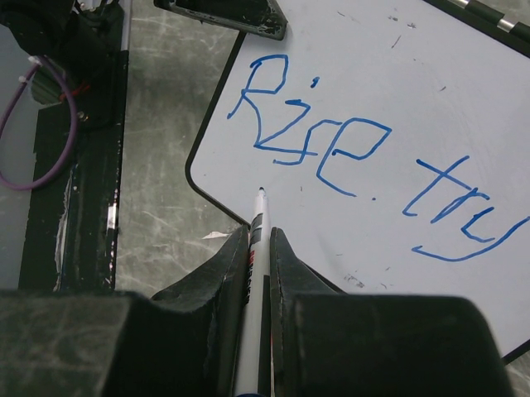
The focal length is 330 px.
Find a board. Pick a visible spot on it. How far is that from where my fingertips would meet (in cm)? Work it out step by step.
Where the fingertips would meet: at (259, 236), depth ≈ 14.9 cm
Board: at (378, 123), depth ≈ 22.2 cm
Ahead = object depth - fingertip depth = 22.2 - 14.9 = 7.3 cm
Right of the fingertips ≈ 7.8 cm
Down from the fingertips ≈ -6.8 cm
Total distance = √(ahead² + right² + down²) = √(7.3² + 7.8² + (-6.8)²) = 12.7 cm
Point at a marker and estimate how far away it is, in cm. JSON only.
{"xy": [252, 370], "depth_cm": 8.1}
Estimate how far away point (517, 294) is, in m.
0.220
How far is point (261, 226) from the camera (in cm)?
15.0
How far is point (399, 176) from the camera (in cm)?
22.7
